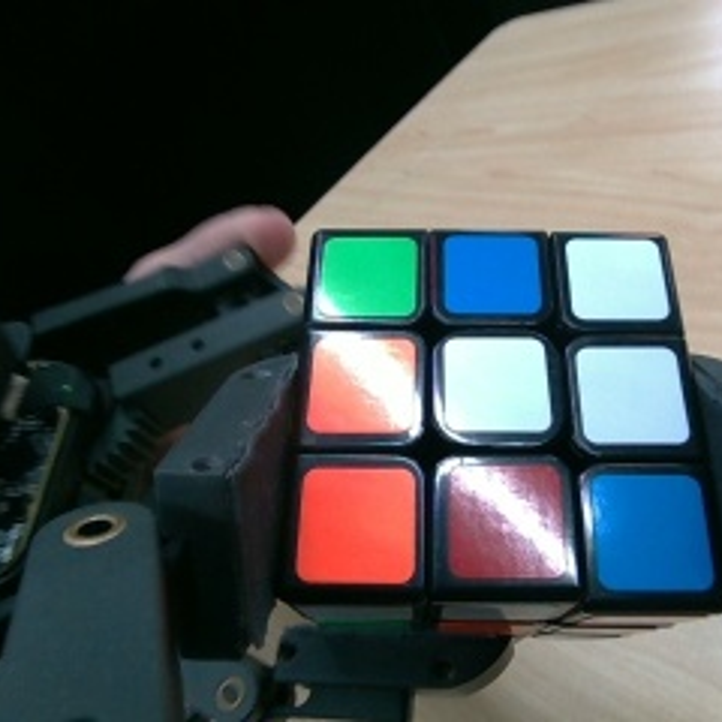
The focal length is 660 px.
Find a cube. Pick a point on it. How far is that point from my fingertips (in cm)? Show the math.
Where the fingertips would meet: at (486, 398), depth ≈ 11.2 cm
Cube: at (497, 407), depth ≈ 9.0 cm
Ahead = object depth - fingertip depth = 9.0 - 11.2 = -2.2 cm
Right of the fingertips ≈ 0.0 cm
Down from the fingertips ≈ 0.0 cm
Total distance = √(ahead² + right² + down²) = √((-2.2)² + 0.0² + 0.0²) = 2.2 cm
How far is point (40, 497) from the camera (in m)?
0.12
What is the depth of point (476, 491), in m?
0.08
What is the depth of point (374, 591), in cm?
7.9
